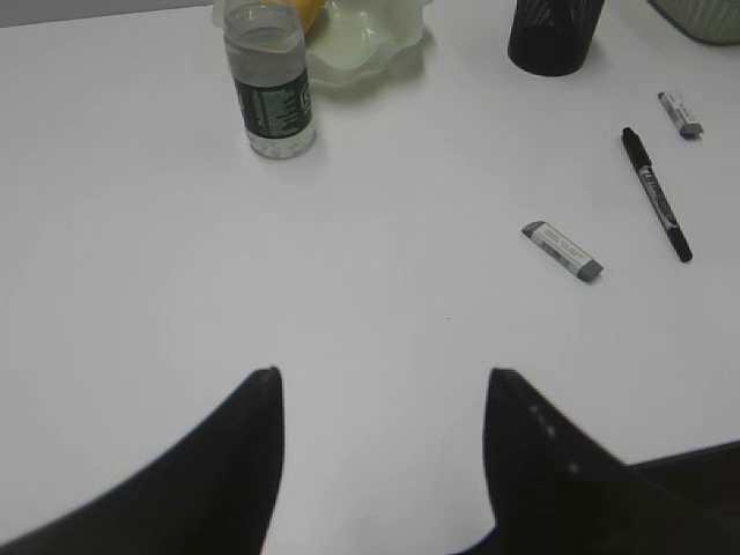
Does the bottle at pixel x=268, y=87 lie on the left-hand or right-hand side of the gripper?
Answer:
Left
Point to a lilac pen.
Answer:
I don't see any lilac pen in this image.
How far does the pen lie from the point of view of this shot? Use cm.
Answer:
46.0 cm
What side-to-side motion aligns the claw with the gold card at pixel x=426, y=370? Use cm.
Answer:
I can't answer that: there isn't a gold card in the photo.
